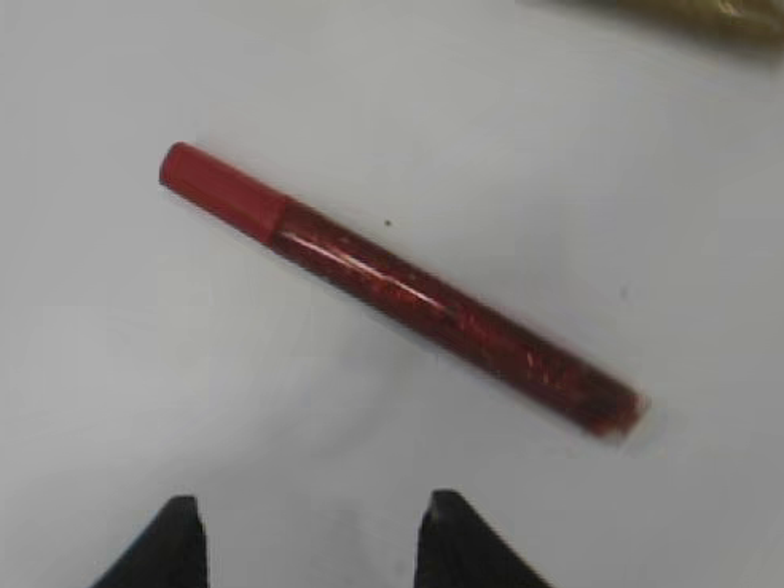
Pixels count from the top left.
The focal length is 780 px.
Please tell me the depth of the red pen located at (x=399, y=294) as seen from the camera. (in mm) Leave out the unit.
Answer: 189
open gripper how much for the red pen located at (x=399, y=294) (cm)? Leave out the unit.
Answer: 1.4
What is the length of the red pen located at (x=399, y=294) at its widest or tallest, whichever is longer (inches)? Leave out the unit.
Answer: 5.3
